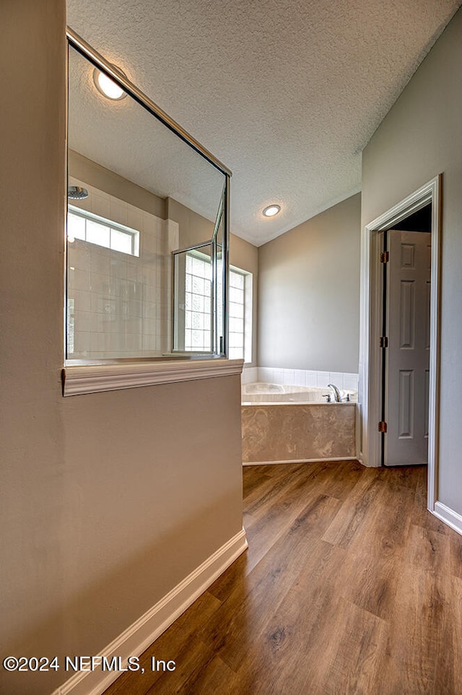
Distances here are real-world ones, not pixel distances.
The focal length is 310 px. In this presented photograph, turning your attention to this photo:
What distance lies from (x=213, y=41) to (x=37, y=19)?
135 centimetres

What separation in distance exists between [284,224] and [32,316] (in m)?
3.61

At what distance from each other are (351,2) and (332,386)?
2.56 meters

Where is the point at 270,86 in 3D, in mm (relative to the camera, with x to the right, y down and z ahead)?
(256, -1696, 2039)

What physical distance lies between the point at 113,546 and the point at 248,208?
325 cm

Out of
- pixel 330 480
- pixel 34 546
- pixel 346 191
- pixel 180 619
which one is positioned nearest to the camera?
pixel 34 546

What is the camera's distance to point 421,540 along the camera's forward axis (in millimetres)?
1657

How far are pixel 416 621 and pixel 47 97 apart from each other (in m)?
2.02

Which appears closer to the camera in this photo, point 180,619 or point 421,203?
point 180,619

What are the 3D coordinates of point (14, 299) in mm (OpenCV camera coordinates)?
(-501, -111, 728)

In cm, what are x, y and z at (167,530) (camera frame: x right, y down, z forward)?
(-23, 67, 115)

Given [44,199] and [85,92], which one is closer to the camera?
[44,199]

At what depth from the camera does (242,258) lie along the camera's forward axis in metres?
4.07

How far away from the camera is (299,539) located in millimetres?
1651

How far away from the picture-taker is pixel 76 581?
85 centimetres

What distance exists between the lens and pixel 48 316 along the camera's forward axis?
795 mm

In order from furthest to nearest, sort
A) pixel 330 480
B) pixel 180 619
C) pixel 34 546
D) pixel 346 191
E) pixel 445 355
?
pixel 346 191 > pixel 330 480 > pixel 445 355 > pixel 180 619 > pixel 34 546

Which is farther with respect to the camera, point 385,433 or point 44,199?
point 385,433

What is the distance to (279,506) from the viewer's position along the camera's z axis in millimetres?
1978

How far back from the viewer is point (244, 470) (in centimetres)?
255

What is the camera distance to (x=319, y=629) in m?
1.11

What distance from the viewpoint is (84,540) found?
0.87m

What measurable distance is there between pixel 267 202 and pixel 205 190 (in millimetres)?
1510
